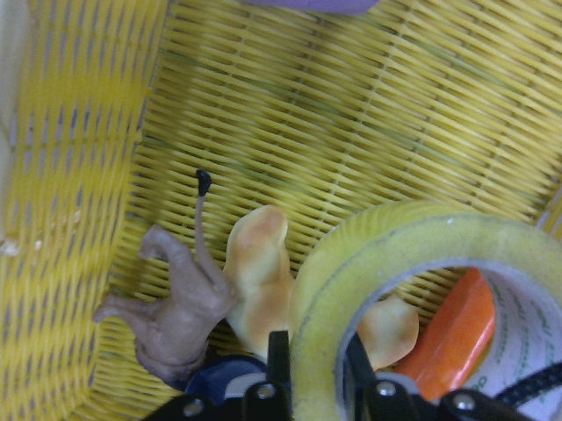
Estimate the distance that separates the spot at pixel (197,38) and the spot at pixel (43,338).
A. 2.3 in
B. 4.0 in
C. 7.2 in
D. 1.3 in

C

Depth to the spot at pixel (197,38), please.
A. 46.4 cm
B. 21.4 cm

B

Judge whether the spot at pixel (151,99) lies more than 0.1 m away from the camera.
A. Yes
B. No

A

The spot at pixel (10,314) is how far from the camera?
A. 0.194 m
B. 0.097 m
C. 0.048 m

A

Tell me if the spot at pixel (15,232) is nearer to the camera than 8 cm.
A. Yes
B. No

B

